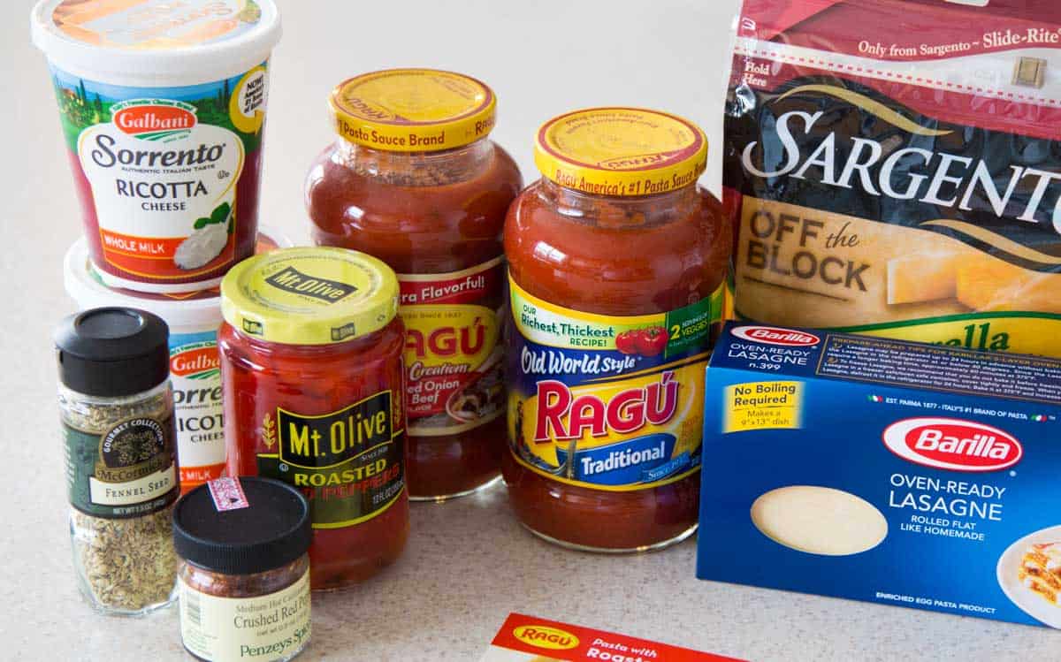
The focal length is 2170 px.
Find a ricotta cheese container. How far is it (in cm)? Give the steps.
Location: (185, 353)
Opposite edges: (83, 239), (223, 475)
Apparent size = √((223 − 83)² + (475 − 239)²) = 274 px
Physical size ≈ 12.4 cm
Depth = focal length × physical size ÷ apparent size = 2170 × 12.4 ÷ 274 = 98.2 cm
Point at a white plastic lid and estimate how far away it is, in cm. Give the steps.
Location: (158, 305)
Opposite edges: (63, 281), (290, 245)
Apparent size = √((290 − 63)² + (281 − 245)²) = 230 px
Physical size ≈ 10.3 cm
Depth = focal length × physical size ÷ apparent size = 2170 × 10.3 ÷ 230 = 97.2 cm
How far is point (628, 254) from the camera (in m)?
0.934
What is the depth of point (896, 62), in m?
0.972
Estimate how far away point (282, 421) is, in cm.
92.2
